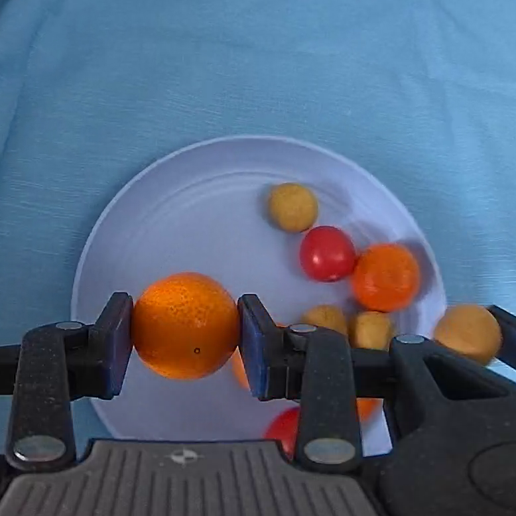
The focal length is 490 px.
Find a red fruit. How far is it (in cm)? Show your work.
Location: (328, 256)
Edge pixels: (327, 226), (327, 281)
Size in pixels = 281 - 226 = 55 px
Real size ~ 3.0 cm
Depth = focal length * real size / size in pixels = 490 * 3.0 / 55 = 26.7 cm
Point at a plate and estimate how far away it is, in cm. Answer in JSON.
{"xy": [195, 211], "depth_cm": 27.0}
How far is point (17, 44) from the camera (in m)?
0.314
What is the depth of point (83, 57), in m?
0.320
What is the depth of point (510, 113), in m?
0.337
